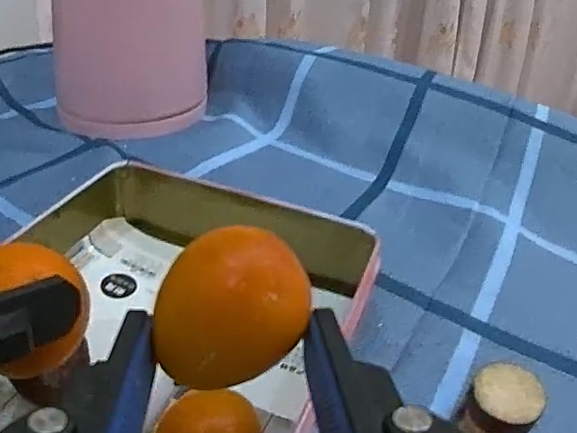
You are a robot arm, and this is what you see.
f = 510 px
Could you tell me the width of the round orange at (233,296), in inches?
The true width of the round orange at (233,296) is 1.4 inches.
